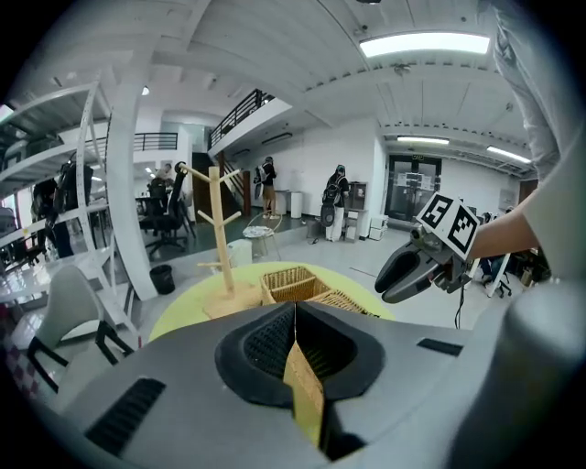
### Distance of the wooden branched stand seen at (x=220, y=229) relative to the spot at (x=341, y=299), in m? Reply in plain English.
About 0.29 m apart.

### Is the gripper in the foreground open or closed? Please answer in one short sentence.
The gripper appears to be closed, with its fingertips together.

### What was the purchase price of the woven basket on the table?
The price of the basket cannot be determined from the photo.

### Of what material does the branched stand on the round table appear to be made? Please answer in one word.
Wood

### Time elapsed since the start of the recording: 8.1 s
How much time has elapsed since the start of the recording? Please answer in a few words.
8.1 seconds

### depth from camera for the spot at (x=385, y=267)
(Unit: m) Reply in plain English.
0.23 m or so.

